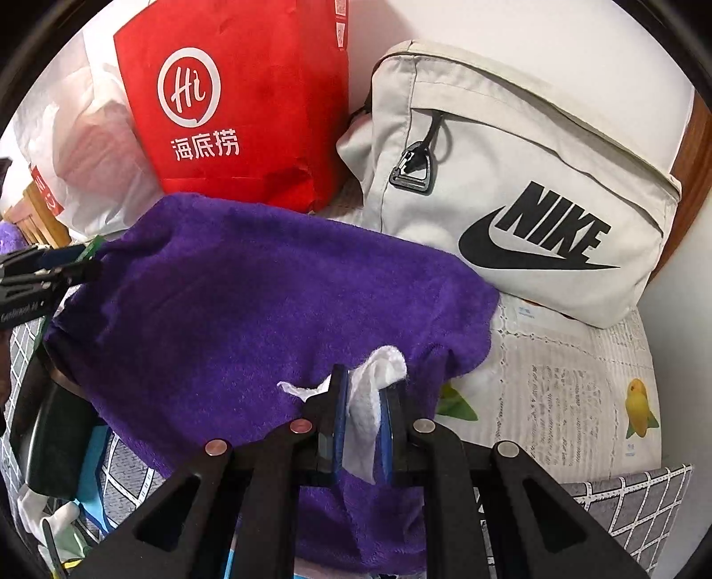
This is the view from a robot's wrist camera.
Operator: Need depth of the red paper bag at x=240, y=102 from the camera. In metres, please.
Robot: 0.163
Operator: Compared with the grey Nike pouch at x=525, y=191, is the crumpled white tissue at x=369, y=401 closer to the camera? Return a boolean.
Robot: True
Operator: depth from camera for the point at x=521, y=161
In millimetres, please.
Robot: 143
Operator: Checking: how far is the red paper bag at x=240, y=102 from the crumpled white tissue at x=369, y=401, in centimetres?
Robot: 23.3
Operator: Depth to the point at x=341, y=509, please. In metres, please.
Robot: 0.118
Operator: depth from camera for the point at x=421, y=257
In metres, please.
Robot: 0.194
